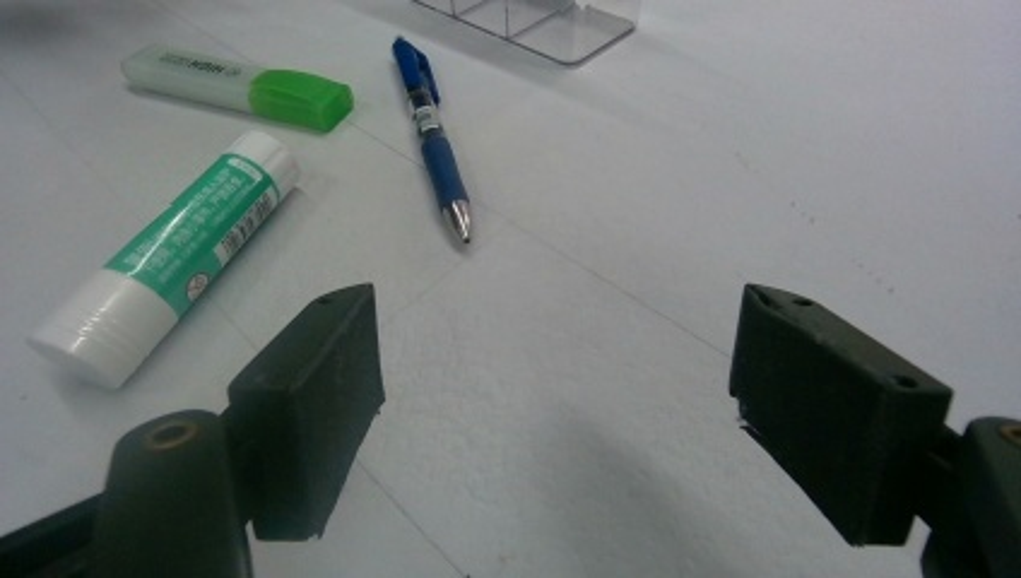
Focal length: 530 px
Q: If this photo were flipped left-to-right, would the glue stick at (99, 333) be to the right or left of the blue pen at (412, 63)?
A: Right
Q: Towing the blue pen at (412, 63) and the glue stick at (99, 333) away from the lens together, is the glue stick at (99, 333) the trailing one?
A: Yes
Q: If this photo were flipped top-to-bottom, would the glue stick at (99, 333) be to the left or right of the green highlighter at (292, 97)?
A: Left
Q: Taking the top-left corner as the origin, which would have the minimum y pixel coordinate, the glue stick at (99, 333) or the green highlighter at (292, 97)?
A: The green highlighter
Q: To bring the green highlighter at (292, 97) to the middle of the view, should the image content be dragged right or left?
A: Right
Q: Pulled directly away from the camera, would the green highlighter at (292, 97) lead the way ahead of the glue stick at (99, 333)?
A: Yes
